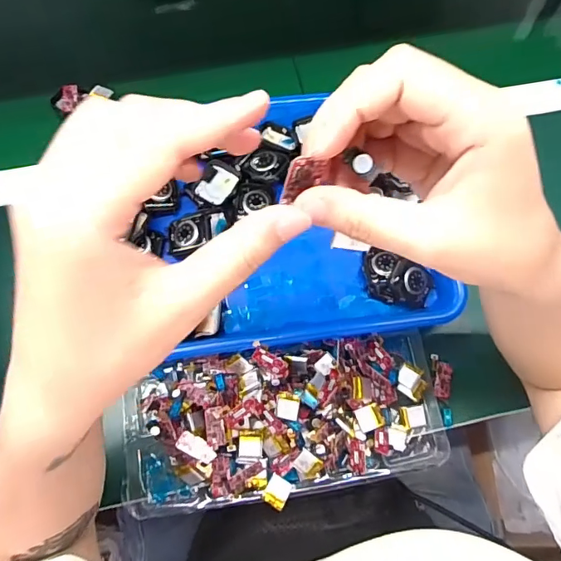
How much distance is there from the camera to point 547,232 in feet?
0.628

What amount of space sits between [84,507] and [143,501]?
0.316ft

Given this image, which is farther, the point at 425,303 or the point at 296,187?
the point at 425,303

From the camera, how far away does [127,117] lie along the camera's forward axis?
0.170 m

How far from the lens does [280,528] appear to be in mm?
443

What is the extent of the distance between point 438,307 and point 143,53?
142.8 centimetres

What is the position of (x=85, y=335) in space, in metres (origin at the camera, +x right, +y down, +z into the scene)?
(-0.066, 0.019, 0.159)

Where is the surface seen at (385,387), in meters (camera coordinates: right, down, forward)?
(0.086, 0.088, 0.386)

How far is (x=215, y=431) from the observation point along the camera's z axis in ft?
1.216

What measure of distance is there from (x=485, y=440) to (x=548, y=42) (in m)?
0.914

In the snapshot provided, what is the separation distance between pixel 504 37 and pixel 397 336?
0.905 meters

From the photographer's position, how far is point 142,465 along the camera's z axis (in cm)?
38.6

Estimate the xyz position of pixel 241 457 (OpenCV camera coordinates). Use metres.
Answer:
(-0.030, 0.139, 0.369)

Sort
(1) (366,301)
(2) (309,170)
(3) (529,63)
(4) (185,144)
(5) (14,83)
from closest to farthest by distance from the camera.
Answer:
(4) (185,144) → (2) (309,170) → (1) (366,301) → (3) (529,63) → (5) (14,83)

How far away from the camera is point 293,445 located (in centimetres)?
38.1

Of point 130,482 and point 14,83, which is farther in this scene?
point 14,83

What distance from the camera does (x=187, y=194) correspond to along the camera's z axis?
446mm

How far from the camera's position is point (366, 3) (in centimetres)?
186.2

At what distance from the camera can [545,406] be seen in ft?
1.169

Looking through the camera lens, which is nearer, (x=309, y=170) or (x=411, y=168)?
(x=309, y=170)

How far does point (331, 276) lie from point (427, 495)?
32.1 centimetres

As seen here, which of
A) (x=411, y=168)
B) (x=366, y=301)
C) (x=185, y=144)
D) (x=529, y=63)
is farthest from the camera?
(x=529, y=63)

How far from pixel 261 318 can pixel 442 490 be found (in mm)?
340
